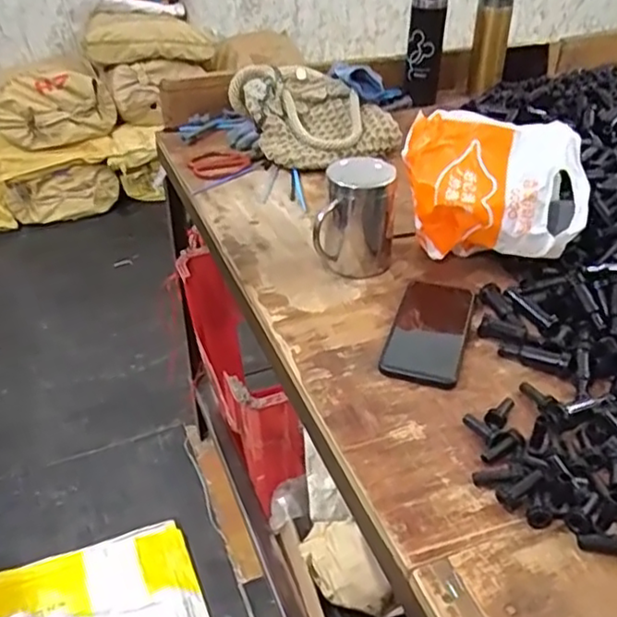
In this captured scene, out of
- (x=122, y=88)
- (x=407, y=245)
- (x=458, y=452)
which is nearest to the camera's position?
(x=458, y=452)

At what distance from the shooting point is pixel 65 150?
2.130 meters

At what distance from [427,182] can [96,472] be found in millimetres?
1047

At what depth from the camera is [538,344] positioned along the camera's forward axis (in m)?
0.640

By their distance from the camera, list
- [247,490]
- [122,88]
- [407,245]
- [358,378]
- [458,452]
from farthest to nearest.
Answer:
[122,88], [247,490], [407,245], [358,378], [458,452]

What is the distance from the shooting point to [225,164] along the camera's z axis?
3.285ft

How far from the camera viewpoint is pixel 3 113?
2.016 meters

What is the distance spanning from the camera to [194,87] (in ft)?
3.483

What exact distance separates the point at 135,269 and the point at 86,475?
0.801 metres

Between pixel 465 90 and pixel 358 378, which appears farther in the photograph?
pixel 465 90

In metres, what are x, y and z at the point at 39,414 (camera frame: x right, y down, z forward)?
(-0.656, 0.258, 1.567)

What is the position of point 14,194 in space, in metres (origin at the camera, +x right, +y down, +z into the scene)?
(-0.988, -0.383, 2.137)

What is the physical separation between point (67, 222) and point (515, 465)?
2.006 metres

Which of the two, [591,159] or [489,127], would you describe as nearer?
[489,127]

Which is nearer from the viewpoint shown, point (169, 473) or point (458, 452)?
point (458, 452)

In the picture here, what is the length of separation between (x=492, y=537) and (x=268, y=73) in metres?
0.768

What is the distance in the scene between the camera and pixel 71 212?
2218 mm

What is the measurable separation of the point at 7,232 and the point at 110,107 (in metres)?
0.556

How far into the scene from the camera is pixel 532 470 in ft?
1.702

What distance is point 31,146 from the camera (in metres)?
2.092

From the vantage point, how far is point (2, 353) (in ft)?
5.766

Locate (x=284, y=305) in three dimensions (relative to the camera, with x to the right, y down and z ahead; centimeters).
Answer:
(-2.7, -0.4, 71.0)

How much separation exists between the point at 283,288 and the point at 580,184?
0.336 metres
